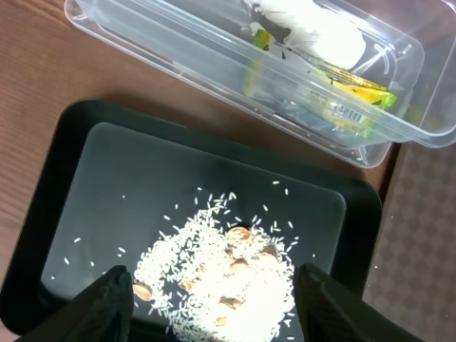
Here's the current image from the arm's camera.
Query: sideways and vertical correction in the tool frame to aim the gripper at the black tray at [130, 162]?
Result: 7.2 cm left, 4.4 cm down
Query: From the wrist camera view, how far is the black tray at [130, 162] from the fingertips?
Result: 20.2 cm
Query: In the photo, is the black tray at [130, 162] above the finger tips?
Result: yes
